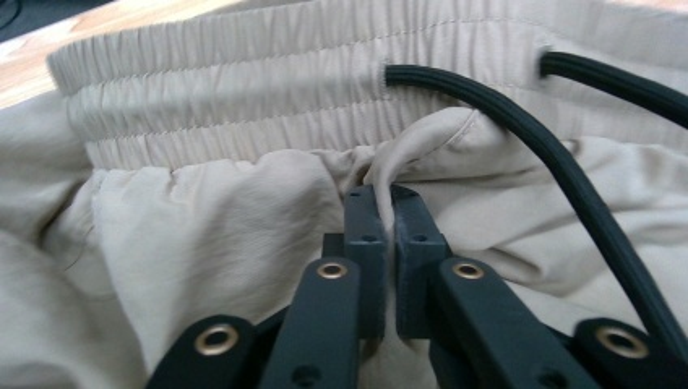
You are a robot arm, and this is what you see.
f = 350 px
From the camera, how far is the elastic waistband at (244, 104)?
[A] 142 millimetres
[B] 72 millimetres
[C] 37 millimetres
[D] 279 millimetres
[A]
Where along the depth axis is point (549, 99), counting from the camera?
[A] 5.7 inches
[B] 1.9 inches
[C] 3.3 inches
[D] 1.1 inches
[A]
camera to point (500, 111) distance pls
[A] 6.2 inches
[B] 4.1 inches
[B]
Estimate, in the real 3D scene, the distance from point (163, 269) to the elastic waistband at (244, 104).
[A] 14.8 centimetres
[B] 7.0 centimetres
[B]
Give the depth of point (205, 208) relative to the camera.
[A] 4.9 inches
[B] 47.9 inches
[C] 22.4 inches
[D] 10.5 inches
[A]
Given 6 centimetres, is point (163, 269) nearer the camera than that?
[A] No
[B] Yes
[A]
